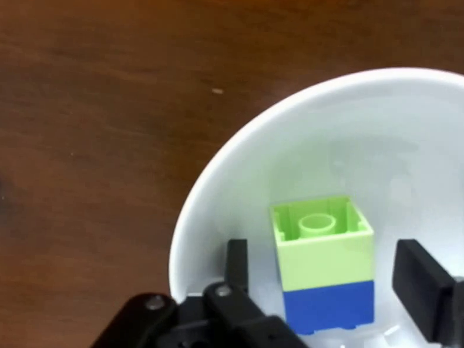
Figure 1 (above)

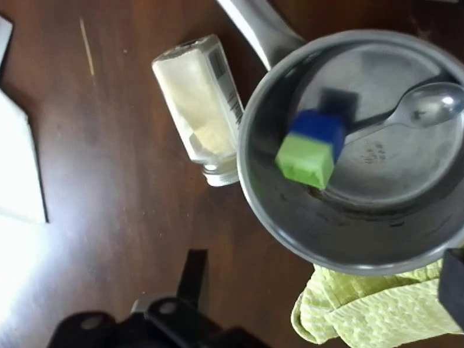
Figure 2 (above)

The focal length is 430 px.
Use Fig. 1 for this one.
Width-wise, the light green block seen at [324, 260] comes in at 3.2 cm.
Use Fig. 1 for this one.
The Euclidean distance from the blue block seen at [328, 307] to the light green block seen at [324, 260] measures 1.8 cm.
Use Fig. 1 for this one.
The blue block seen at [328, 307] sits 14.7 cm from the camera.
